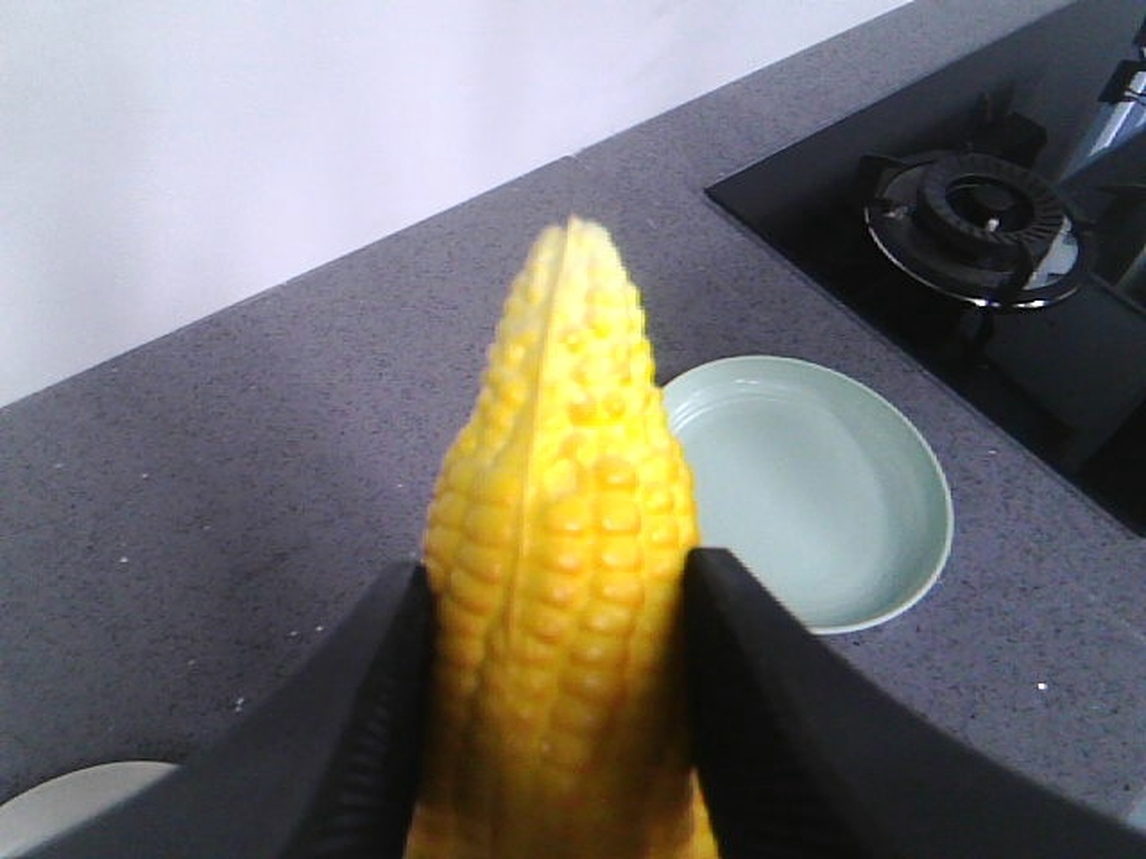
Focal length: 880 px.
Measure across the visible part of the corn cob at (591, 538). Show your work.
Real span ≈ 3.5 cm
Endpoints: (425, 538), (695, 538)
Span in the image = 695 − 425 = 270 px
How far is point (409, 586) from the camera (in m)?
0.11
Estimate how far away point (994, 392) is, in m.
0.62
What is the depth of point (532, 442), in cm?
10.4
